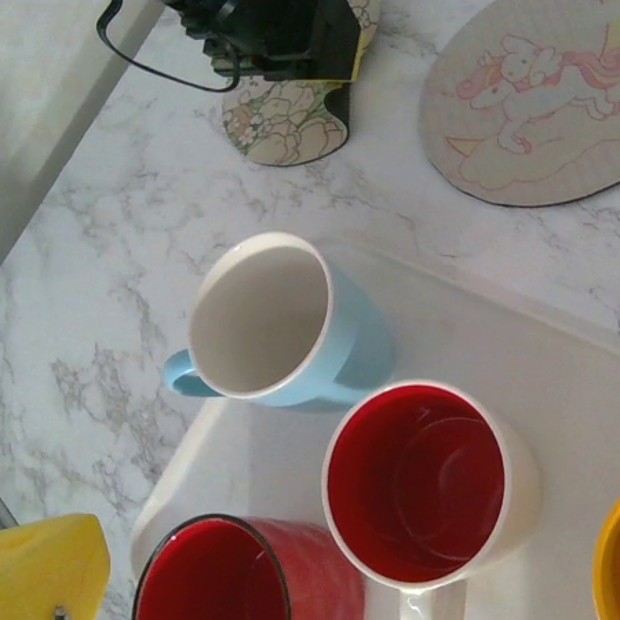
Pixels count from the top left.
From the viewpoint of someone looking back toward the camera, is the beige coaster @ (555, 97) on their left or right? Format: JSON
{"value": "left"}
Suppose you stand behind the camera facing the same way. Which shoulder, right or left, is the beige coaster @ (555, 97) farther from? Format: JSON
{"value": "left"}
